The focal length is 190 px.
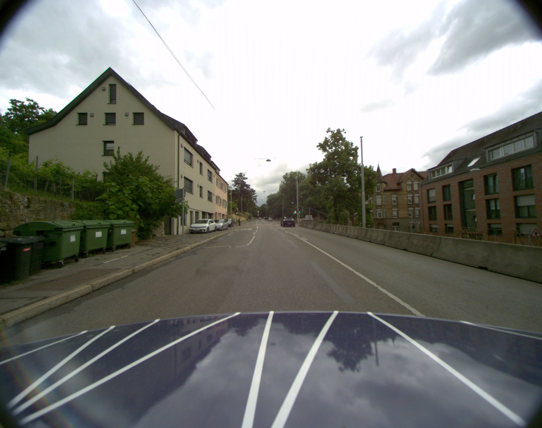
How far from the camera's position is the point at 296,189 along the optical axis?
176 feet

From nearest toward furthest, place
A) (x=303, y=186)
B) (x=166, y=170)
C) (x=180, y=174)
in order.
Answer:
(x=166, y=170), (x=180, y=174), (x=303, y=186)

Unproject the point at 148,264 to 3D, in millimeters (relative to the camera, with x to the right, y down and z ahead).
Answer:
(-4484, 1757, 6932)

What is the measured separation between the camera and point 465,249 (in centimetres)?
620

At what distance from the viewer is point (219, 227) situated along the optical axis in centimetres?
2278

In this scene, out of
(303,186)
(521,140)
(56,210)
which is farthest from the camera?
(303,186)

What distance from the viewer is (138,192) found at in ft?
40.1

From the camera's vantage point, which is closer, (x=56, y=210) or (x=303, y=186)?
(x=56, y=210)

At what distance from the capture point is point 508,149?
20227 millimetres

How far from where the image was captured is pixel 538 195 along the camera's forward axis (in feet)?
56.8

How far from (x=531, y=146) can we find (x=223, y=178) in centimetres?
3684

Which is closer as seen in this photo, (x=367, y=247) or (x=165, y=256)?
(x=165, y=256)

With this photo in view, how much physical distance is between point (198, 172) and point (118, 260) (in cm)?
1609

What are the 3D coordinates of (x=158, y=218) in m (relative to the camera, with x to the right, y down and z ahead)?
(-7.72, 0.14, 12.94)

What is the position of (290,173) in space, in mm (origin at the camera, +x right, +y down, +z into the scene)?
(5227, -12307, 55314)

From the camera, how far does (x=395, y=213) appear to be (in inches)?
1764

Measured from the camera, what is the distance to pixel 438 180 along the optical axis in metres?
28.3

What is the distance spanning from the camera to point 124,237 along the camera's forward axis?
916 cm

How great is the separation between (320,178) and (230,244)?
16.4m

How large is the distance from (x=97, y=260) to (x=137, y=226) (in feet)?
15.5

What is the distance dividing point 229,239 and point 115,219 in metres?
7.50

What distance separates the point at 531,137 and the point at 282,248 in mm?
27457
